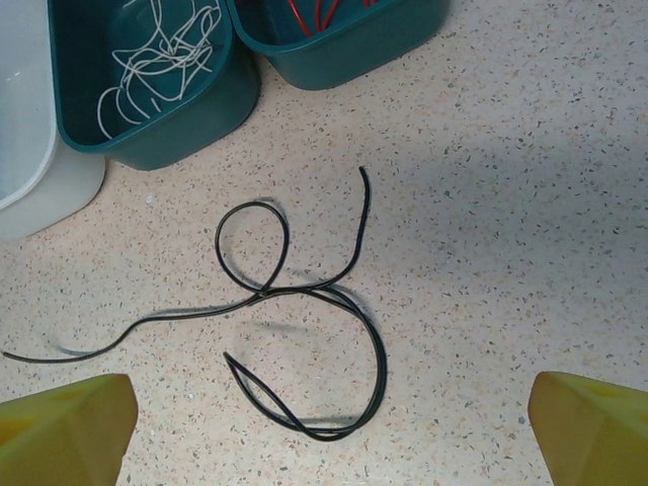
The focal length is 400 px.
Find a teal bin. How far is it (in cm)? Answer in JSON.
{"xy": [88, 29], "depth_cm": 39.2}
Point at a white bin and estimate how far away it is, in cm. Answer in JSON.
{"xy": [48, 179], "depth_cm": 31.8}
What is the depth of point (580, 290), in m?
0.228
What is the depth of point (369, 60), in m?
0.293
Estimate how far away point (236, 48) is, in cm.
28.3
